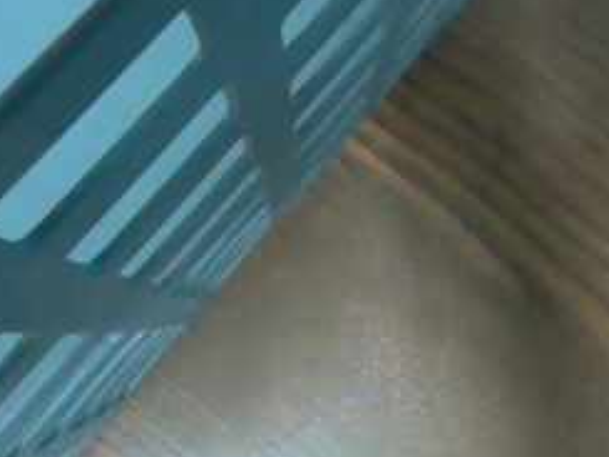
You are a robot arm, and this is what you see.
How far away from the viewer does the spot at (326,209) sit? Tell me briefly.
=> 0.293 meters or so.
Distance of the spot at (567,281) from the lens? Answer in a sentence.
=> I'd estimate 0.281 meters.
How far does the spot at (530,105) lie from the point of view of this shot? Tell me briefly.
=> 0.294 meters or so.
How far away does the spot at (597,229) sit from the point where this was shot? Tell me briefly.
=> Depth: 0.283 meters.
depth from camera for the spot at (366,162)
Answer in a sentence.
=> The spot at (366,162) sits about 0.295 meters away.
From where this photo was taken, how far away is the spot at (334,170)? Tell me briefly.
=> 0.296 meters from the camera.
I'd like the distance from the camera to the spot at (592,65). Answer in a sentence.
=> The camera is 0.295 meters from the spot at (592,65).
